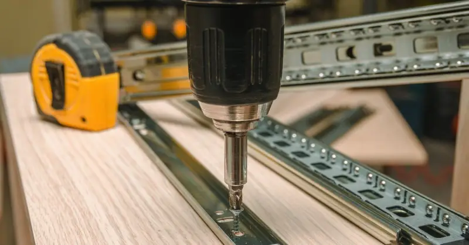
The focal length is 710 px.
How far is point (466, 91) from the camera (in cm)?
40.3
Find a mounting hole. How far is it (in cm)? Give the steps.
Location: (434, 231)
Edge pixels: (419, 226), (448, 235)
Size in pixels = √((448 - 419)² + (235 - 226)²) = 30 px
Physical size ≈ 1.4 cm
Depth = focal length · physical size / size in pixels = 710 · 1.4 / 30 = 33.1 cm
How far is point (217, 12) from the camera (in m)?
0.278
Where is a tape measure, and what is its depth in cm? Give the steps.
Location: (76, 81)
Edge pixels: (54, 34), (98, 129)
Size in pixels = √((98 - 54)² + (129 - 34)²) = 105 px
Physical size ≈ 7.3 cm
Depth = focal length · physical size / size in pixels = 710 · 7.3 / 105 = 49.4 cm
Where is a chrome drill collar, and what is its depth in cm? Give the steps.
Location: (235, 115)
Edge pixels: (205, 115), (268, 112)
Size in pixels = √((268 - 205)² + (115 - 112)²) = 63 px
Physical size ≈ 2.6 cm
Depth = focal length · physical size / size in pixels = 710 · 2.6 / 63 = 29.3 cm
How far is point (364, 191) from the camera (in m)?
0.354
